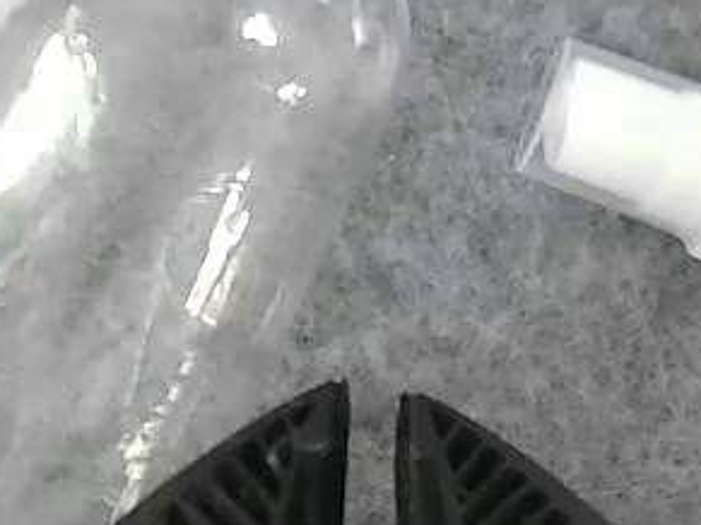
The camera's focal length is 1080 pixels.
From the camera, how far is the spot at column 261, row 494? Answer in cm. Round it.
11 cm.
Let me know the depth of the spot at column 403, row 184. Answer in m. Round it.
0.14 m.
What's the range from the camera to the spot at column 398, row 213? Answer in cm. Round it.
14 cm.
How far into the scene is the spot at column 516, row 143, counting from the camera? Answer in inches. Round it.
6 in.
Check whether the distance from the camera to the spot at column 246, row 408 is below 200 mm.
Yes.
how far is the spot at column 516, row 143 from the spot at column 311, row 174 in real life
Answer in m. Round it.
0.03 m.
